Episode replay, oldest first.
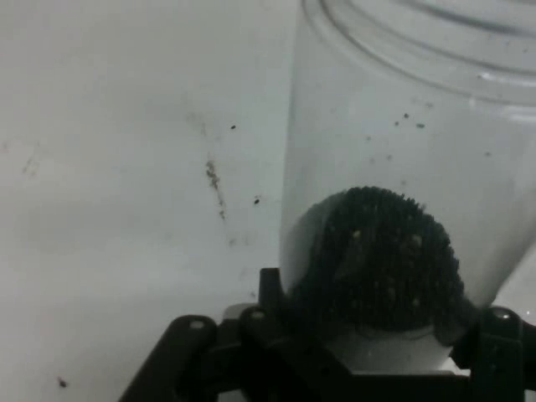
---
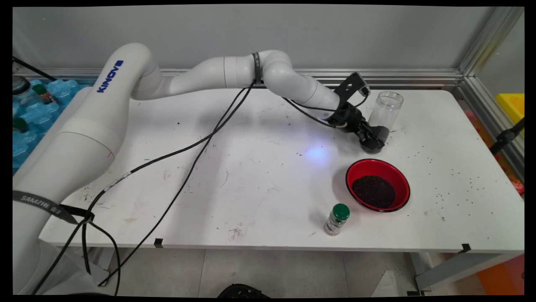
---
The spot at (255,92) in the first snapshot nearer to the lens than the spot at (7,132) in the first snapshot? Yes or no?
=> no
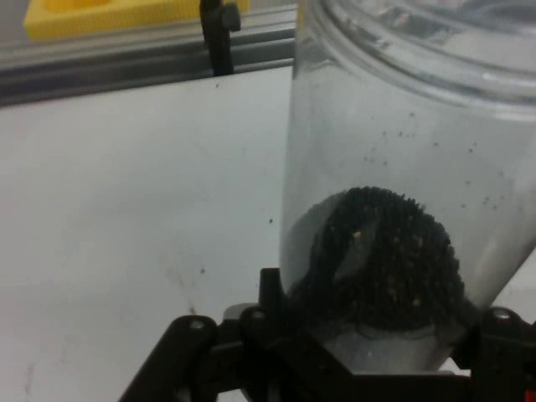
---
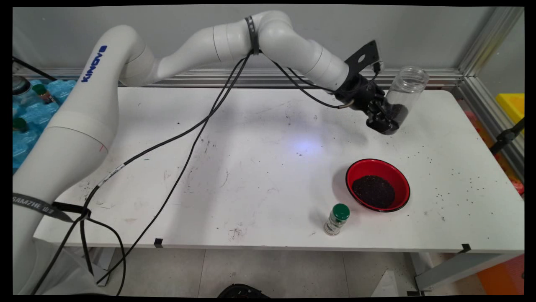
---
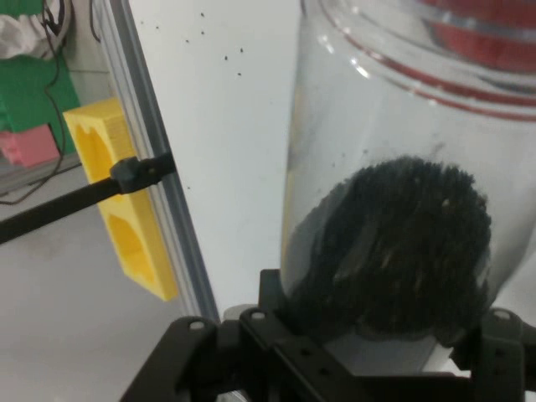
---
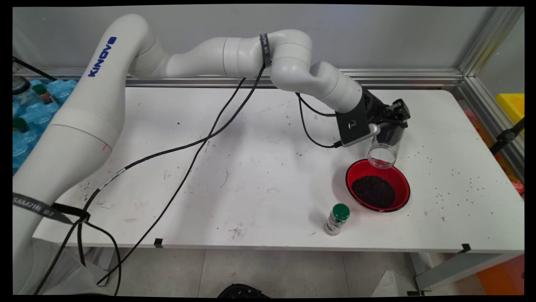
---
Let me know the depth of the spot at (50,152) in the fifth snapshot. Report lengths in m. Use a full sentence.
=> The picture puts the spot at (50,152) in the fifth snapshot at a depth of 2.149 metres.
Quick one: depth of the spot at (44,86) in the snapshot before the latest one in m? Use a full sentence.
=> In camera coordinates, the spot at (44,86) in the snapshot before the latest one has a depth of 2.080 metres.
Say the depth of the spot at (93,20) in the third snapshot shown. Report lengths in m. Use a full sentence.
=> The depth at the spot at (93,20) in the third snapshot shown is 0.679 metres.
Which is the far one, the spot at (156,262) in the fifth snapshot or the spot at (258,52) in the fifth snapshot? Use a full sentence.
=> Out of the spot at (156,262) in the fifth snapshot and the spot at (258,52) in the fifth snapshot, the one further from the camera is the spot at (156,262) in the fifth snapshot.
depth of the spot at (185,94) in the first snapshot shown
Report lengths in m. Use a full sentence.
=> From where the picture was taken, the spot at (185,94) in the first snapshot shown is about 0.314 metres away.
